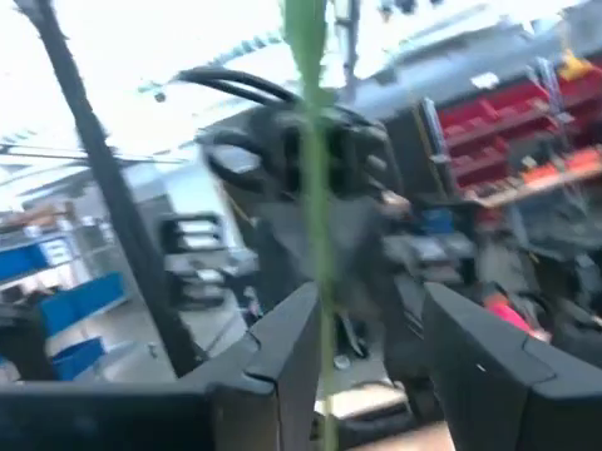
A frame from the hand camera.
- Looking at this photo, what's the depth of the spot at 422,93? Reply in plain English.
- The camera sees the spot at 422,93 at a depth of 4.329m.
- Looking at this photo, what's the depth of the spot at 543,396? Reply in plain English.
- The camera sees the spot at 543,396 at a depth of 0.053m.
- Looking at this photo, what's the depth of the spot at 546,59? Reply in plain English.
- The camera sees the spot at 546,59 at a depth of 3.755m.
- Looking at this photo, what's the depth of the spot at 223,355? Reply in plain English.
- The camera sees the spot at 223,355 at a depth of 0.067m.
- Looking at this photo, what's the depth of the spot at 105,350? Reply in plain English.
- The camera sees the spot at 105,350 at a depth of 4.516m.
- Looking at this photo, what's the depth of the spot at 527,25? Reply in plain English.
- The camera sees the spot at 527,25 at a depth of 3.791m.
